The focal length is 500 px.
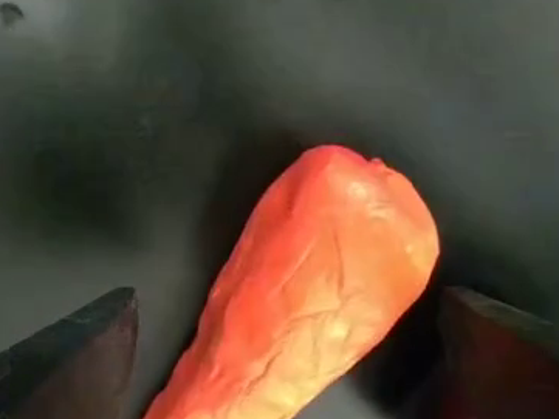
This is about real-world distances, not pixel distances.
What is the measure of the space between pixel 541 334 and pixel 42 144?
0.110 meters

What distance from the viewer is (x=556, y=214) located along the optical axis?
0.475 ft

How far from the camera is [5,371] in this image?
6.6cm

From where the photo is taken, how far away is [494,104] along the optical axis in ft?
0.434

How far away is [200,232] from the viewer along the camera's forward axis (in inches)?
5.12

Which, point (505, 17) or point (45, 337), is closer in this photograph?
point (45, 337)

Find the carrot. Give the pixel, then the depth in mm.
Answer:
(296, 325), 104 mm

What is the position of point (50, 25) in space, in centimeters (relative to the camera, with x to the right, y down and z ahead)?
(-5.1, -4.1, 11.0)

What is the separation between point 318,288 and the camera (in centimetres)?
10.2

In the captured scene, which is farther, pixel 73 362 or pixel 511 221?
pixel 511 221

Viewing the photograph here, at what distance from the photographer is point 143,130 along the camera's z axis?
0.120 meters

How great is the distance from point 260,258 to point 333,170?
2.3 centimetres

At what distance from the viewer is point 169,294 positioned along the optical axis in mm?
134

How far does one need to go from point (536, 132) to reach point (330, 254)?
0.074 meters

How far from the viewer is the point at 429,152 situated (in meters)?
0.133

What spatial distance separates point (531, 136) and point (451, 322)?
0.061 metres

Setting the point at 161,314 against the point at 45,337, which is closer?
the point at 45,337

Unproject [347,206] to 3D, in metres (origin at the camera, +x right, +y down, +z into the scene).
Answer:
(0.013, -0.001, 0.101)
